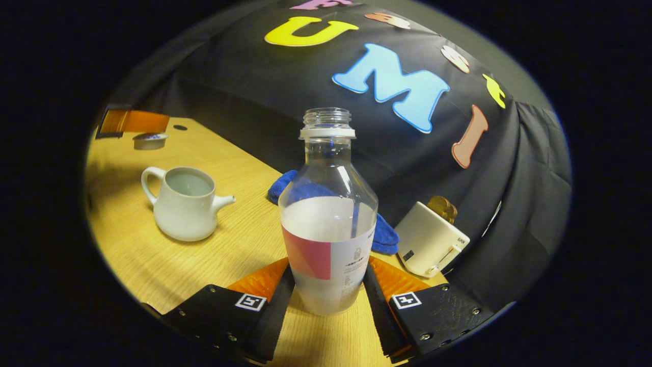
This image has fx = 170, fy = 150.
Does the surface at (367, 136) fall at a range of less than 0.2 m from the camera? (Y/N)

N

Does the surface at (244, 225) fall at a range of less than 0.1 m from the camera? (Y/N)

N

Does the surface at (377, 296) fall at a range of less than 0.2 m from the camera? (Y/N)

Y

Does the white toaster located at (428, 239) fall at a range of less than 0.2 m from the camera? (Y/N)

N

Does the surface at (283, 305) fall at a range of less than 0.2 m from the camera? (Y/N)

Y

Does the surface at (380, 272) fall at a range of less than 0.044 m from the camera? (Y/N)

N

